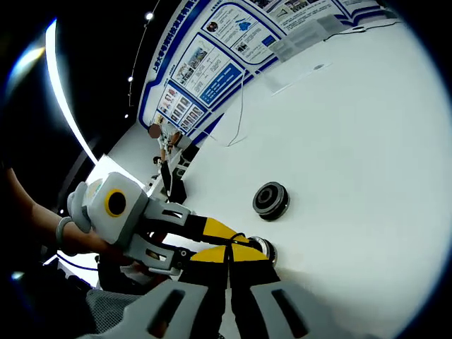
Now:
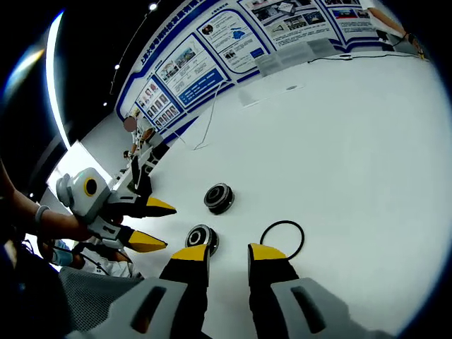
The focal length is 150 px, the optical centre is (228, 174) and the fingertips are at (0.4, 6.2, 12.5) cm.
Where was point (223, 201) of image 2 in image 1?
[278, 205]
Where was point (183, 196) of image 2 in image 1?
[225, 200]
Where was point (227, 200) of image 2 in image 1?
[282, 204]
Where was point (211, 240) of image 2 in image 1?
[268, 256]
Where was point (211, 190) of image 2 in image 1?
[261, 191]
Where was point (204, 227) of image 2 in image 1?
[258, 240]
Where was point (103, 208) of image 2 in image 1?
[140, 223]
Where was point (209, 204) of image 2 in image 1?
[261, 210]
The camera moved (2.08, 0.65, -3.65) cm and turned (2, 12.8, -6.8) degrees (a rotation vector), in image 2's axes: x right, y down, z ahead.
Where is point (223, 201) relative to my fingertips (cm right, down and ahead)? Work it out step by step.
Same point in image 1: (278, 205)
Lens distortion: too large to triangulate
Depth by eye ~ 19.3 cm
Right of the camera = (x - centre x) * depth / focal length = (223 - 228) * 19.3 / 150 = -0.6 cm
Down from the camera = (y - centre y) * depth / focal length = (201 - 174) * 19.3 / 150 = 3.5 cm
From the fingertips = (right, down, depth) - fingertips = (-0.6, 3.5, 19.3) - (0.4, 6.2, 12.5) = (-1.0, -2.7, 6.8) cm
If I closed now, would that point be between the fingertips? no
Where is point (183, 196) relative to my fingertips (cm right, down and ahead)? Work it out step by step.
Same point in image 1: (225, 200)
Lens distortion: small
Without the rotation = (225, 200) rotated by (-2, -12.8, 6.8) degrees = (187, 204)
Shift in y = 204 - 196 = 8 px, too small to triangulate
Depth by eye ~ 30.1 cm
Right of the camera ~ -9.5 cm
Down from the camera ~ 4.6 cm
From the fingertips = (right, down, depth) - fingertips = (-9.5, 4.6, 30.1) - (0.4, 6.2, 12.5) = (-9.9, -1.6, 17.6) cm
If I closed now, would that point be between the fingertips? no
